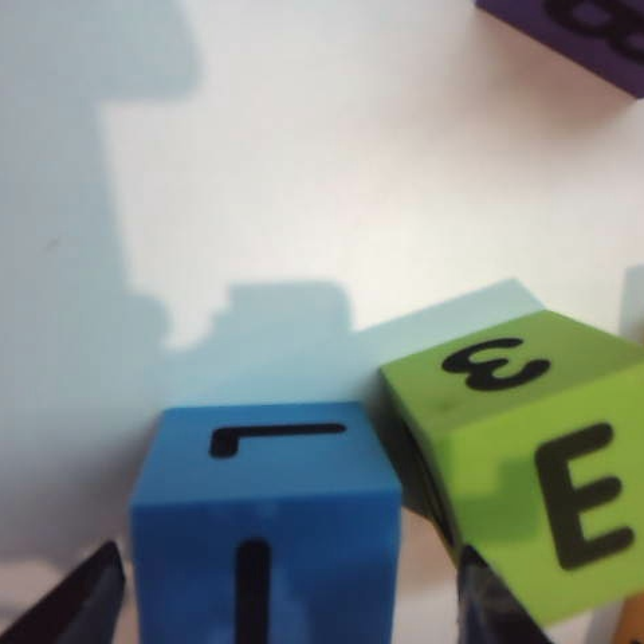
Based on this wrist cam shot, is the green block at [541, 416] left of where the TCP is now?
No

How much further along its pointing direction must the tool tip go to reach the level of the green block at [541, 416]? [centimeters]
3.0 centimeters

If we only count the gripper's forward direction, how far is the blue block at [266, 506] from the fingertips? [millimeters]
18 millimeters

